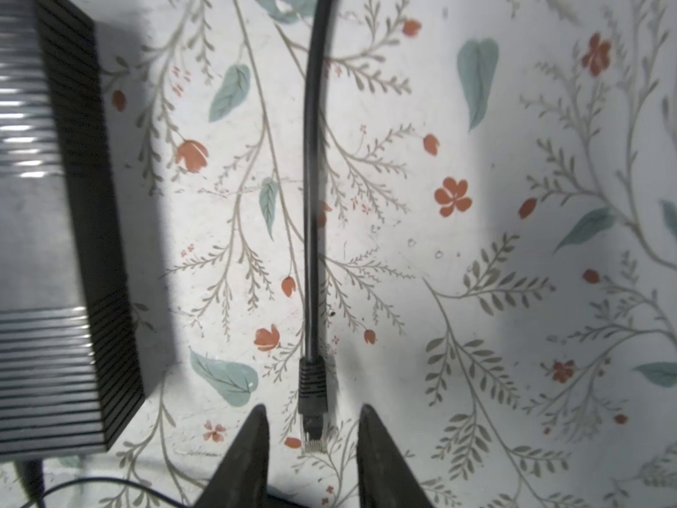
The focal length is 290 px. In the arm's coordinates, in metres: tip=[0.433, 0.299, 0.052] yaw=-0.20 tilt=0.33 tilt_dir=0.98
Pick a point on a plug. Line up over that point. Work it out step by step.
Plug: pixel (311, 392)
Where the gripper would land: (300, 360)
Gap right in the picture ≈ 0.005 m
Gap up in the picture ≈ -0.012 m
Picture right, in the arm's axes = (cos(yaw), sin(yaw)) = (cos(-0.20), sin(-0.20)) = (0.980, -0.199)
Picture up, in the arm's axes = (-sin(yaw), cos(yaw)) = (0.199, 0.980)
Move = gap right × picture right + gap up × picture up = 0.005 × (0.980, -0.199) + (-0.012) × (0.199, 0.980) = (0.003, -0.013) m
Target = tip + move = (0.433, 0.299) + (0.003, -0.013) = (0.436, 0.286) m
Distance to move = √(0.003² + (-0.013)²) = 0.013 m
Lined up already (within 0.02 m)? 0.013 < 0.02, so yes
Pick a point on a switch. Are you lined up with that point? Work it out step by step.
Switch: pixel (2, 225)
Where the gripper would land: (300, 360)
Gap right in the picture ≈ -0.091 m
Gap up in the picture ≈ 0.058 m
Picture right, in the arm's axes = (cos(yaw), sin(yaw)) = (cos(-0.20), sin(-0.20)) = (0.980, -0.199)
Picture up, in the arm's axes = (-sin(yaw), cos(yaw)) = (0.199, 0.980)
Move = gap right × picture right + gap up × picture up = -0.091 × (0.980, -0.199) + 0.058 × (0.199, 0.980) = (-0.078, 0.075) m
Target = tip + move = (0.433, 0.299) + (-0.078, 0.075) = (0.355, 0.374) m
Distance to move = √((-0.078)² + 0.075²) = 0.108 m
Lined up (within 0.02 m)? 0.108 ≥ 0.02, so no
